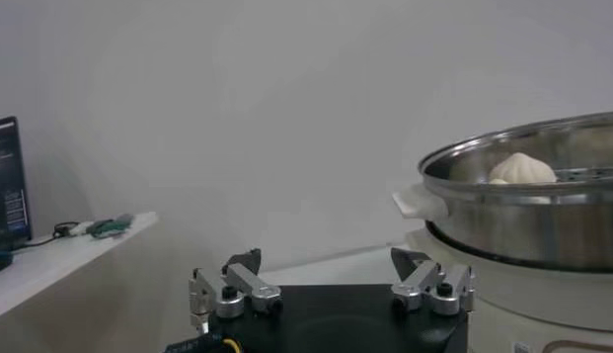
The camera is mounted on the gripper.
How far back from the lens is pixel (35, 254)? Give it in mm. Roughly 523 millimetres from the viewpoint.
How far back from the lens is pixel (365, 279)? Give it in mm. Roughly 606 millimetres from the viewpoint.
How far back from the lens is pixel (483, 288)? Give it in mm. Roughly 322 millimetres from the viewpoint.
